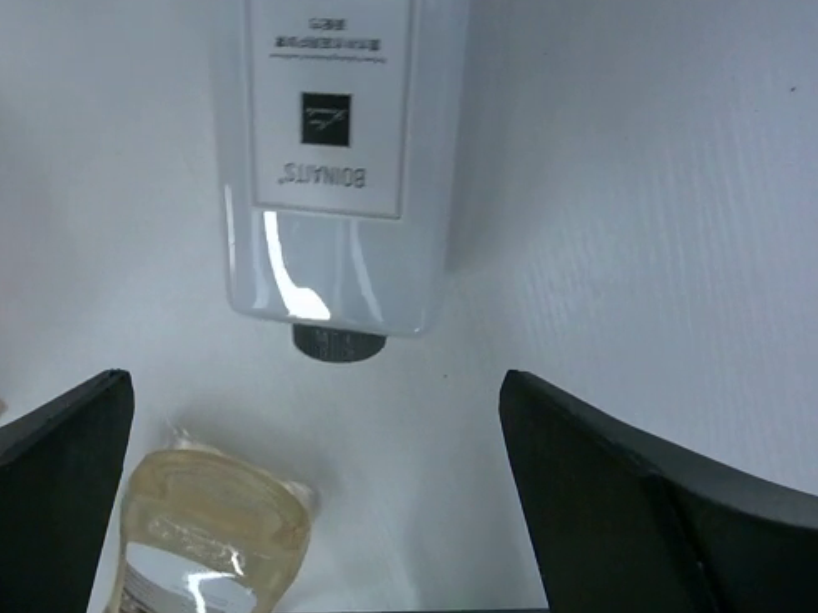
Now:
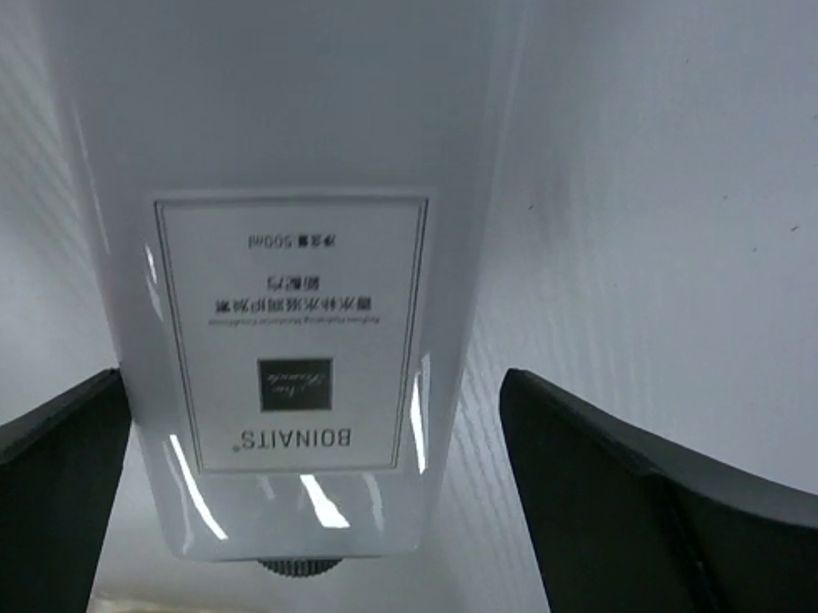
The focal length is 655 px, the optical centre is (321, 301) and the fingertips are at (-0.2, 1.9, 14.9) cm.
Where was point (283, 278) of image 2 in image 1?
[321, 20]
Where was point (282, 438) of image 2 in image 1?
[314, 174]
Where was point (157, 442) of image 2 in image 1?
[229, 179]
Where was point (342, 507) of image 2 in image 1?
[358, 261]
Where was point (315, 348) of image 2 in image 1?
[340, 85]
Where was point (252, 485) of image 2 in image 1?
[291, 224]
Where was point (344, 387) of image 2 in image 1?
[359, 125]
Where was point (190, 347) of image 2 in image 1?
[256, 80]
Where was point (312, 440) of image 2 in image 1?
[335, 178]
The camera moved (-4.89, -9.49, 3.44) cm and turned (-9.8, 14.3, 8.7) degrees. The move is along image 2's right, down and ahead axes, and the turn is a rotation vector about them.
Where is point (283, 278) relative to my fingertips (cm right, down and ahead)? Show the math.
Match in image 1: (321, 20)
Lens distortion: small
Corrected for the turn = (321, 20) rotated by (9.8, -14.3, -8.7) degrees = (87, -124)
Disparity in y = -124 - 278 = -402 px
Pixels from centre = -124 - 301 = -425 px
Depth = (focal length × move down - pixels from centre × move ahead) / disparity = (655 × (-9.49) - (-425) × 3.44) / (-402) = (-6215.95 - (-1462)) / (-402) = -4753.95 / (-402) = 11.8 cm
Right of the camera = (x - centre x) × depth / focal length = (283 - 321) × 11.8 / 655 = -0.7 cm
Down from the camera = (y - centre y) × depth / focal length = (278 - 301) × 11.8 / 655 = -0.4 cm
From the fingertips = (right, down, depth) - fingertips = (-0.7, -0.4, 11.8) - (-0.2, 1.9, 14.9) = (-0.5, -2.3, -3.1) cm
Would closing now pinch that exact spot? no
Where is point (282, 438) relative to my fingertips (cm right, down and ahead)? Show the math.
Match in image 1: (314, 174)
Lens distortion: small
Corrected for the turn = (314, 174) rotated by (9.8, -14.3, -8.7) degrees = (112, 61)
Disparity in y = 61 - 438 = -377 px
Pixels from centre = 61 - 301 = -240 px
Depth = (focal length × move down - pixels from centre × move ahead) / disparity = (655 × (-9.49) - (-240) × 3.44) / (-377) = (-6215.95 - (-825.6)) / (-377) = -5390.35 / (-377) = 14.3 cm
Right of the camera = (x - centre x) × depth / focal length = (282 - 321) × 14.3 / 655 = -0.9 cm
Down from the camera = (y - centre y) × depth / focal length = (438 - 301) × 14.3 / 655 = 3.0 cm
From the fingertips = (right, down, depth) - fingertips = (-0.9, 3.0, 14.3) - (-0.2, 1.9, 14.9) = (-0.7, 1.1, -0.6) cm
Would closing now pinch that exact spot? yes
